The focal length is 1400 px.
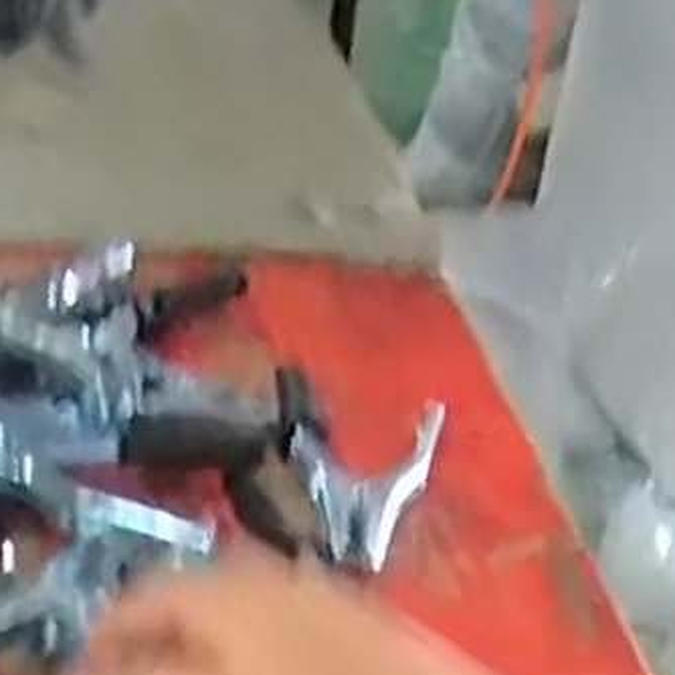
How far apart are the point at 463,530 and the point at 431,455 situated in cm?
4.8

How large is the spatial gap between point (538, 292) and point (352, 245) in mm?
926

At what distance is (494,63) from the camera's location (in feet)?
9.459

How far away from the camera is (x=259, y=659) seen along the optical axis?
14.97 inches

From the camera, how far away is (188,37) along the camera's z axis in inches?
48.09

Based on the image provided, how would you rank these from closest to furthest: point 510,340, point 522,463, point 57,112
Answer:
point 522,463
point 57,112
point 510,340

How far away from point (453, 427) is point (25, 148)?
38.8cm

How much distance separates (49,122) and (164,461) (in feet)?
1.423

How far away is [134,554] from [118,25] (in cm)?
79.4

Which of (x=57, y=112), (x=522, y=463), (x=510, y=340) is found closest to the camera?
(x=522, y=463)

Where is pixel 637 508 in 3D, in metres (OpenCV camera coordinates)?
(0.388, 0.222, 1.815)

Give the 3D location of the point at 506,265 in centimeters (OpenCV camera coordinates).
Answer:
(21.5, -9.0, 181.5)

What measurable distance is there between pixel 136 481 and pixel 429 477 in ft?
0.452

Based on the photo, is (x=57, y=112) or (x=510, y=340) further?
(x=510, y=340)

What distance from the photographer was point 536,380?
1832mm

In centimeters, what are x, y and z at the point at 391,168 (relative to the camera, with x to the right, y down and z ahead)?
(3.5, -11.1, 94.5)

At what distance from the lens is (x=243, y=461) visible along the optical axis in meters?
0.604

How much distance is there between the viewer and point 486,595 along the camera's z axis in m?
0.577

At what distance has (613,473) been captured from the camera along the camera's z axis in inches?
71.16

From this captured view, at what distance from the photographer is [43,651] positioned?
493 mm

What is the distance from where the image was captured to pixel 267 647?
0.385m
